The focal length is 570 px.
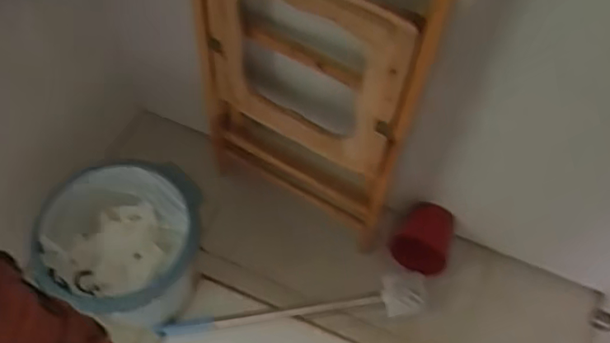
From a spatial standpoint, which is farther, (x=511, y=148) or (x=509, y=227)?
(x=509, y=227)

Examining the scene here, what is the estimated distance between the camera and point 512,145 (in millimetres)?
1077

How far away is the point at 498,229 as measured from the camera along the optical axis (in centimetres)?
121.4

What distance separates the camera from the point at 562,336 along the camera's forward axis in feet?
3.638

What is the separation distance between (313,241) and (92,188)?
0.484 metres

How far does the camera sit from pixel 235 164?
1.240m

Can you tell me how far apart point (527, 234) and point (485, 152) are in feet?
0.769

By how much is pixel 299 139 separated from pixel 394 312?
39.2cm

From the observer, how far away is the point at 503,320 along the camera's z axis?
3.856 feet

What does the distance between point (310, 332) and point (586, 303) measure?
543 mm

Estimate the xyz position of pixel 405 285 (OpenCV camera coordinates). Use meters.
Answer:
(0.199, 0.227, 1.137)

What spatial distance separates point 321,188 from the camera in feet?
3.851

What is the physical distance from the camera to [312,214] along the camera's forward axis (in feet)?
4.046

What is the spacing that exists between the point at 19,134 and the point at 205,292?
19.61 inches

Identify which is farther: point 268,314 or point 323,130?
point 268,314

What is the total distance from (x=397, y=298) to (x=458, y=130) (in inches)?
13.88

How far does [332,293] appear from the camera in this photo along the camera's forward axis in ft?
4.183

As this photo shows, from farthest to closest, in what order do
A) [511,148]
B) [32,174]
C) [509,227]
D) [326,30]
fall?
1. [509,227]
2. [511,148]
3. [32,174]
4. [326,30]

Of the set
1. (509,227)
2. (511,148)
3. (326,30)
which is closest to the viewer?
(326,30)

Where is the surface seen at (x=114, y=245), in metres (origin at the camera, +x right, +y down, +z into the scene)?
(-0.350, 0.136, 1.053)

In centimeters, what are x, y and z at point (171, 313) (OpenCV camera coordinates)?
(-28.0, 29.7, 119.6)

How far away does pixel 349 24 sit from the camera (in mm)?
797

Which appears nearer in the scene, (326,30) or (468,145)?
(326,30)
